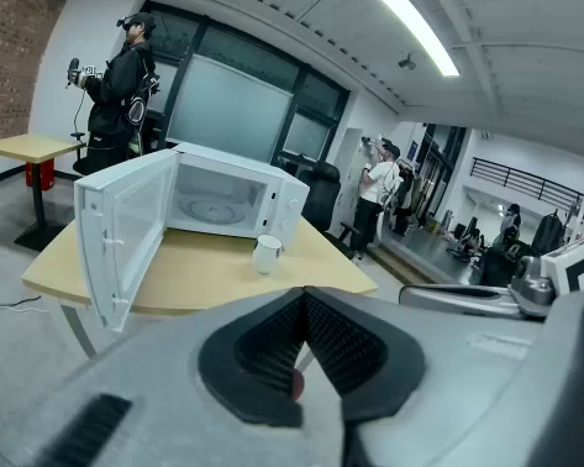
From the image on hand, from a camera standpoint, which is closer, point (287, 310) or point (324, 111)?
point (287, 310)

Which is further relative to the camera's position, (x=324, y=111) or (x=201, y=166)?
(x=324, y=111)

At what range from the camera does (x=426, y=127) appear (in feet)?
10.73

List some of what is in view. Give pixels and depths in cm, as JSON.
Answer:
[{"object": "cup", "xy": [266, 252], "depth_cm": 51.5}]

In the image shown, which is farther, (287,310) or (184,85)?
(184,85)

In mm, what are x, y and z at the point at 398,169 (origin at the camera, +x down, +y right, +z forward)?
(-761, 1337, 2042)

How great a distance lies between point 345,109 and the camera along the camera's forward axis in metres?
2.63

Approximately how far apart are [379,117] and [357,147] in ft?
3.47

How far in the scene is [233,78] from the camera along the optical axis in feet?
6.39

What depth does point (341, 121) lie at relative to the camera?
8.825ft

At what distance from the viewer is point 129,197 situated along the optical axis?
0.22 meters

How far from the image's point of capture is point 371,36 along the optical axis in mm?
1368

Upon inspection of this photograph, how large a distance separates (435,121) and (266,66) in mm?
2913

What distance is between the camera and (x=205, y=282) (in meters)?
0.43

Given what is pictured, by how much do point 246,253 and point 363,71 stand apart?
3251 mm

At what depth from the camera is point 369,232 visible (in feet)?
8.06

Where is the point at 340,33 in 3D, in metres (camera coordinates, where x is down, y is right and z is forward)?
(-2.505, 0.622, 1.511)

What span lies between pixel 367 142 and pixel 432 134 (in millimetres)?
2945
